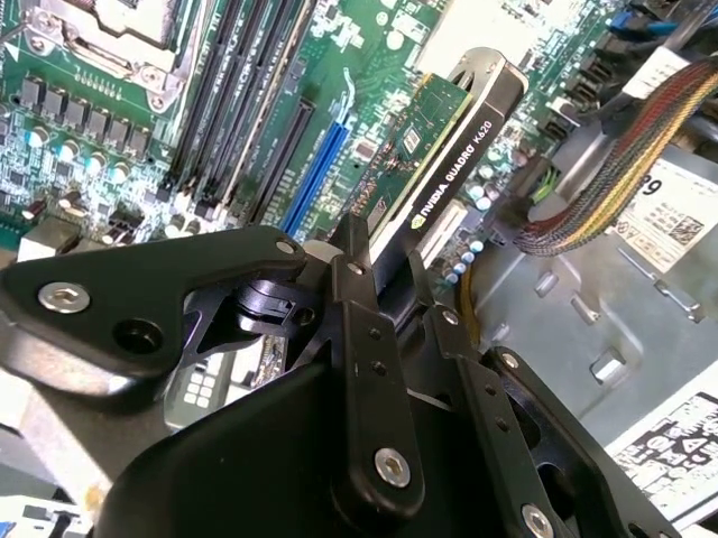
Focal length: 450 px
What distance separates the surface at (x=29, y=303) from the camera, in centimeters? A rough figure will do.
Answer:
Roughly 6 centimeters.
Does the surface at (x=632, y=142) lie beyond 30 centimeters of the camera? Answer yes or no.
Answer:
No.
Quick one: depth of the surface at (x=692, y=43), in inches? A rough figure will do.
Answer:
Roughly 7 inches.
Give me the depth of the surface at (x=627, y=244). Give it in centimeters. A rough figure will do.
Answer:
Roughly 19 centimeters.
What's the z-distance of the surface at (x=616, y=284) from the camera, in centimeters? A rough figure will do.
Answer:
Roughly 19 centimeters.
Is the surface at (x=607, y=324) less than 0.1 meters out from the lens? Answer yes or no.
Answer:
No.
